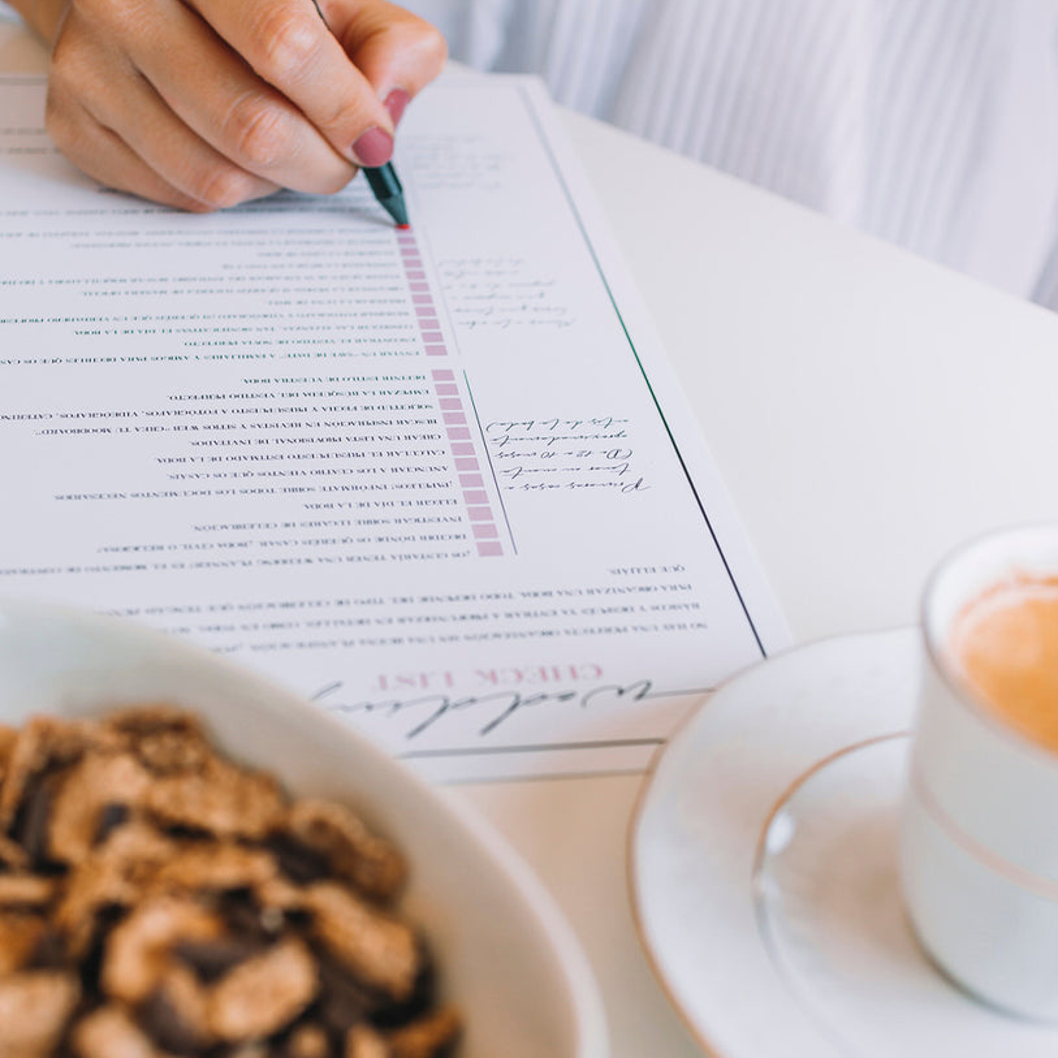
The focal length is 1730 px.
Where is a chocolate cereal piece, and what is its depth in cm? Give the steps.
Pixel: (345, 847)
Opposite edges: (289, 808), (401, 886)
Span in the image = sqrt((401 - 289)**2 + (886 - 808)**2) = 136 px
Actual span ~ 2.2 cm
Depth = focal length * actual span / span in the image = 1730 * 2.2 / 136 = 28.0 cm
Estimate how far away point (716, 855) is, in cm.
30.6
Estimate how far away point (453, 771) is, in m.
0.328
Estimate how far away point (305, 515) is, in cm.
37.5
